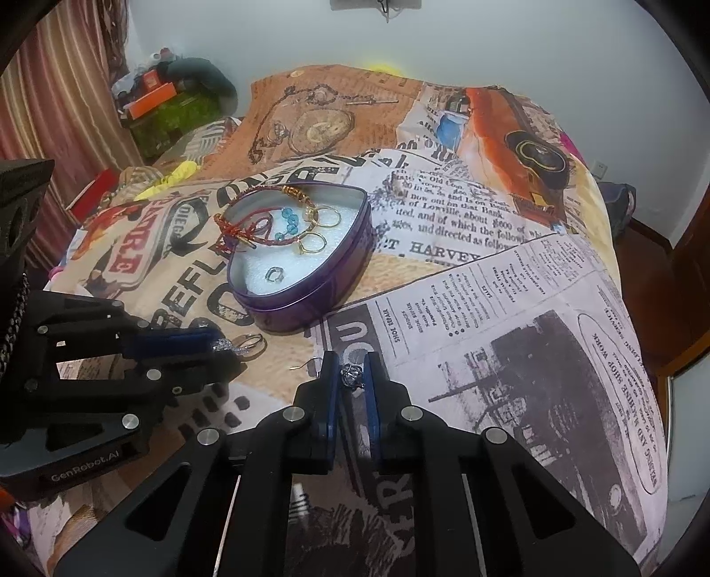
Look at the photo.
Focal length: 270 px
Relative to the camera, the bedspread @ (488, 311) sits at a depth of 14 cm.
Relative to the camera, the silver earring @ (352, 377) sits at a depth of 13 cm.
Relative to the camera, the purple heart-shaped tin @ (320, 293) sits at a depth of 14 cm.
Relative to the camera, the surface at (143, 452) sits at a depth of 7 cm.
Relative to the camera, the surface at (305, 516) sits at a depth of 9 cm.
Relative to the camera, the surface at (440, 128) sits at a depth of 41 cm.
